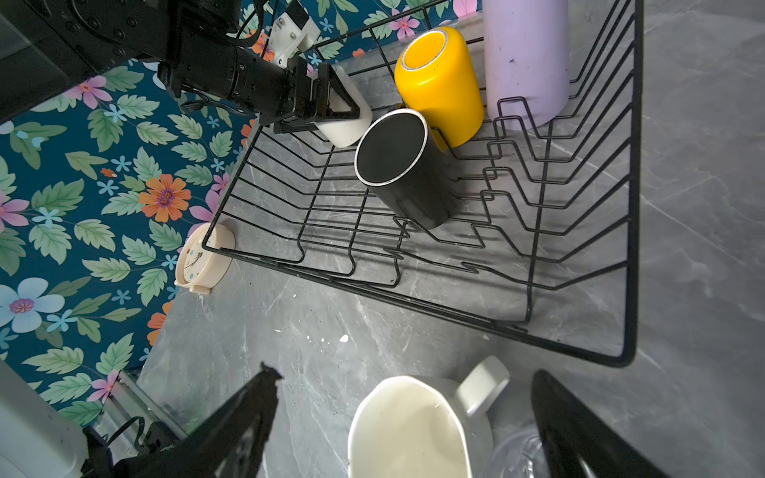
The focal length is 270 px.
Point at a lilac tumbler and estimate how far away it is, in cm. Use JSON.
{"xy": [524, 25], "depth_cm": 21.7}
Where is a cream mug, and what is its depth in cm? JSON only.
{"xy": [420, 430], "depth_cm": 26.0}
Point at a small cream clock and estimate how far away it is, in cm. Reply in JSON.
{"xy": [203, 266], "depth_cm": 50.9}
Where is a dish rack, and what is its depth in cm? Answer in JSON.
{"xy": [524, 271], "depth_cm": 27.2}
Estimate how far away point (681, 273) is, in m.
0.217
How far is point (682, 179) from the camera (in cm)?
23.9
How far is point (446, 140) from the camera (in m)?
0.318
